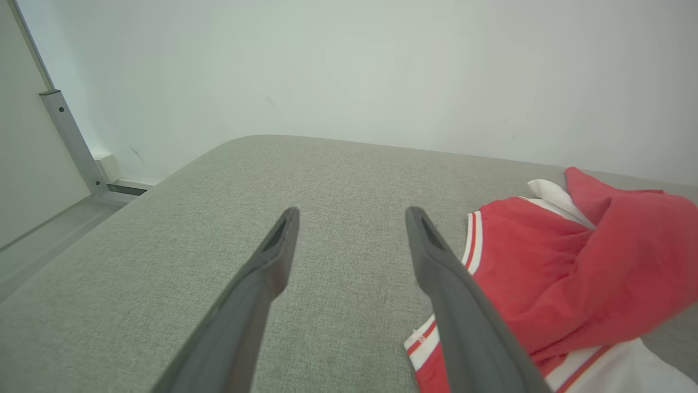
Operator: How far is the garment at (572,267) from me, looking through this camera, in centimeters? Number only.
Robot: 21.2
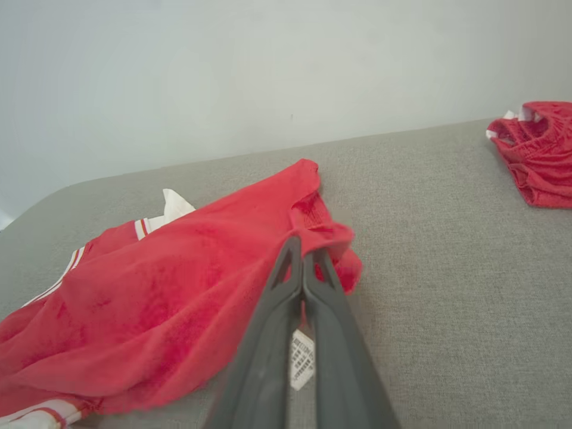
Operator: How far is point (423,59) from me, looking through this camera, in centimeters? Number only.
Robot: 51.2
